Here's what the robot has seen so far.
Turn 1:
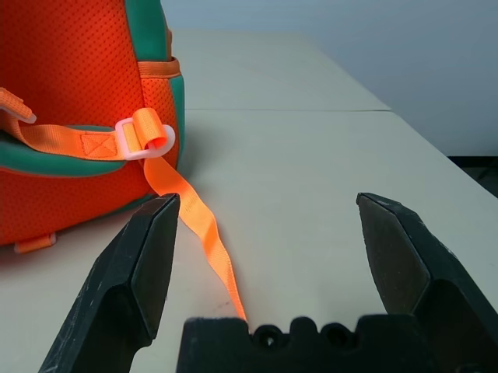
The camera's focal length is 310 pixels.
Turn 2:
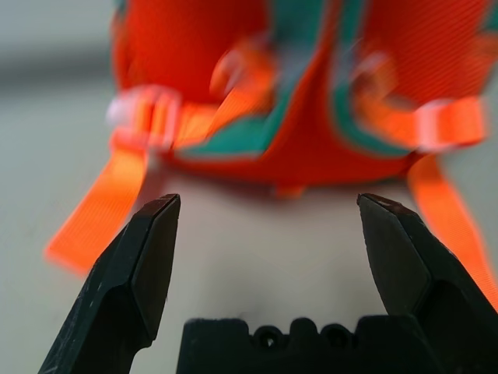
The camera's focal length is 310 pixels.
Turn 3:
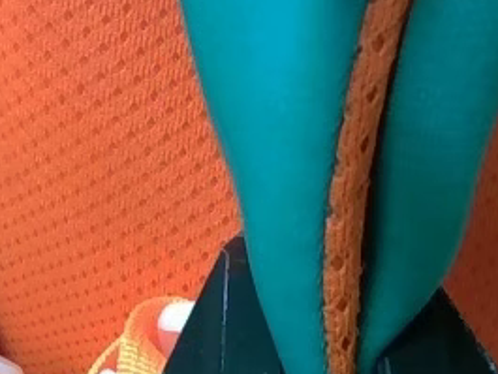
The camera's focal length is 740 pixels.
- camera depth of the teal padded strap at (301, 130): 70 mm
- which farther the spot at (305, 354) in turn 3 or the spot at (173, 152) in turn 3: the spot at (173, 152) in turn 3
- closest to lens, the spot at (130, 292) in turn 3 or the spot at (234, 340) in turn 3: the spot at (234, 340) in turn 3
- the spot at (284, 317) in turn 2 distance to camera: 185 mm
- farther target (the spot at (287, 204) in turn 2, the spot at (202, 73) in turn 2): the spot at (287, 204) in turn 2
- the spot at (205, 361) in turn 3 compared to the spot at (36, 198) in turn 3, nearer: the spot at (205, 361) in turn 3
